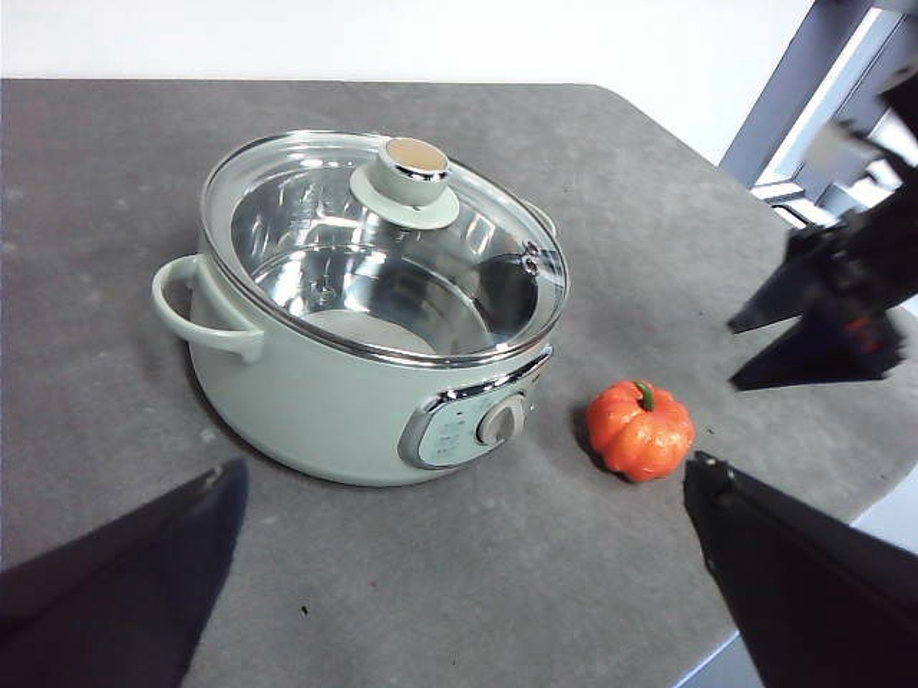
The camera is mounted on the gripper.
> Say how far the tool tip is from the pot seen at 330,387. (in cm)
24.2 cm
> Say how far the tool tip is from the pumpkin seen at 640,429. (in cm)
38.6 cm
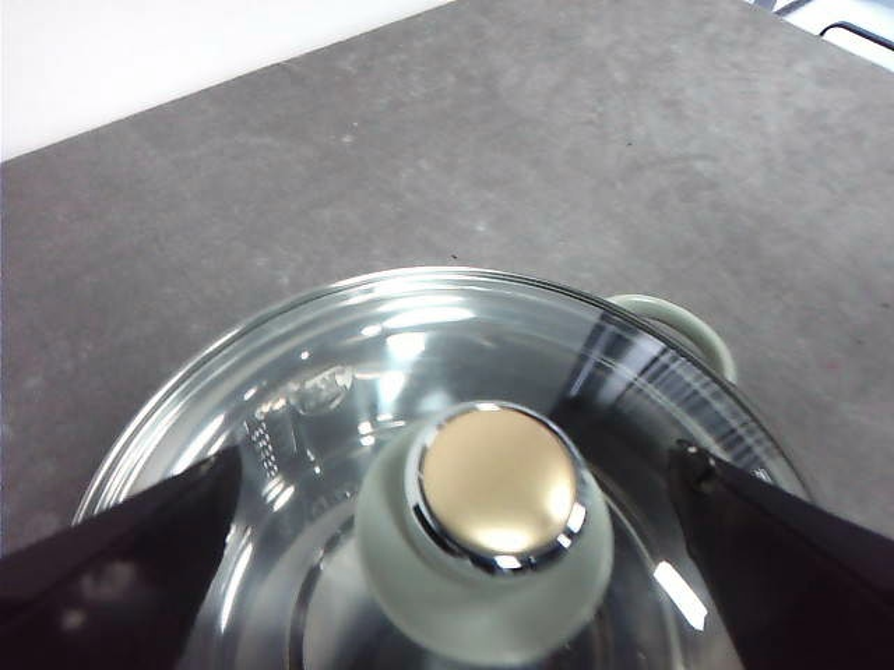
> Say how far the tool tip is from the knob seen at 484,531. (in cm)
2.9 cm
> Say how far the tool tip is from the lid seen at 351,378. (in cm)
14.0 cm
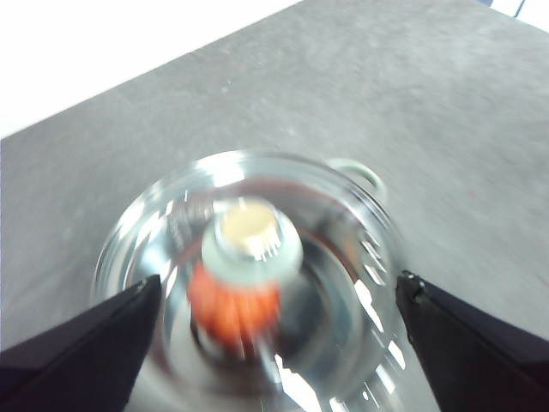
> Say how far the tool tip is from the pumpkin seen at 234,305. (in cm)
18.3 cm
